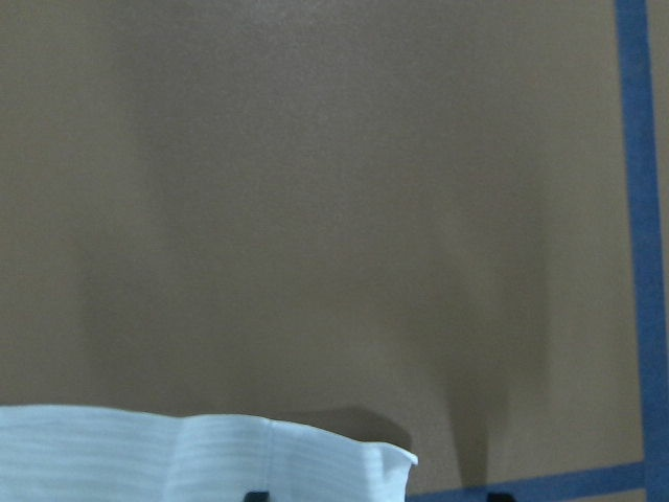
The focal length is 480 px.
Depth of the spot at pixel (386, 231) from the viewer? No need to be exact.
Answer:
Its depth is about 15 cm.
Determine whether the spot at pixel (346, 40) is located at a distance greater than 8 cm from the camera.
Answer:
Yes
How far is it from the spot at pixel (417, 157) over to the spot at pixel (464, 401)? No need to be exact.
Answer:
It comes to 8 cm.
What's the straight distance from the spot at pixel (30, 242) over to the spot at pixel (537, 470)? No need to be exact.
Answer:
I'd say 18 cm.
Tell me how far into the scene the spot at pixel (30, 242) sits, measured from the camera. No need to be exact.
Answer:
Its depth is about 15 cm.
What's the camera's distance to the spot at pixel (267, 319)? No need to be exact.
Answer:
Maybe 16 cm.
i need the depth for the spot at pixel (417, 157)
No need to be exact.
Answer:
Maybe 15 cm.
